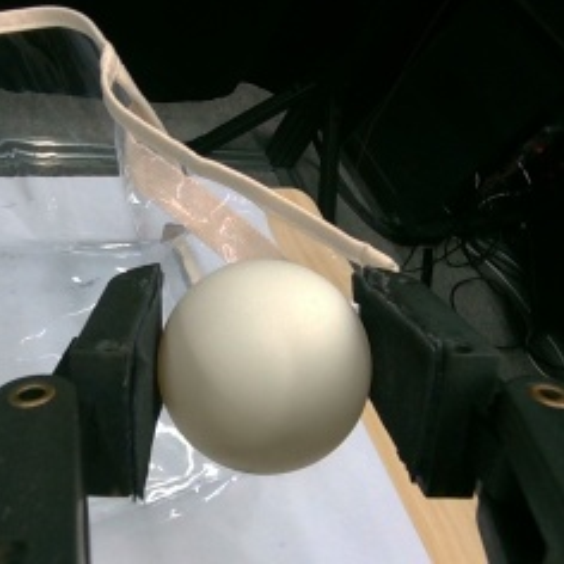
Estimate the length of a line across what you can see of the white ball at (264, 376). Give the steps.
Actual size: about 3.7 cm
Edges: (264, 261), (264, 471)
Size in the image = 471 - 261 = 210 px
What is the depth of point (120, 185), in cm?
46.0
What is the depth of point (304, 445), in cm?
8.5
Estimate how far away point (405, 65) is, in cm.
129.1
